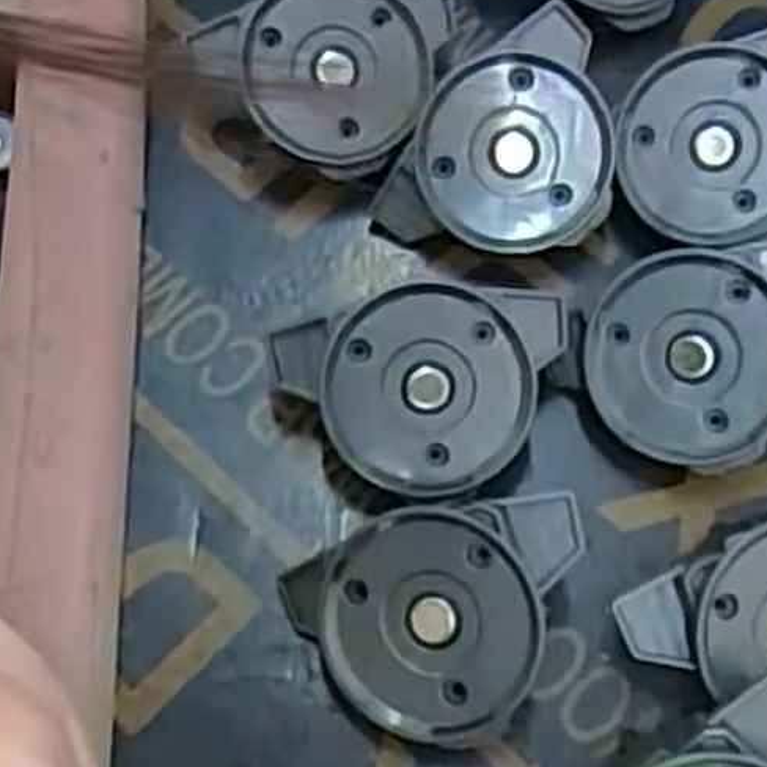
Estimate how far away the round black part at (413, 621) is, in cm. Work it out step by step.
Opposite edges: (280, 576), (565, 574)
Physical span ≈ 5.4 cm
Apparent span = √((565 - 280)² + (576 - 574)²) = 285 px
Focal length ≈ 1230 px
Distance = focal length · physical span / apparent span = 1230 · 5.4 / 285 = 23.3 cm
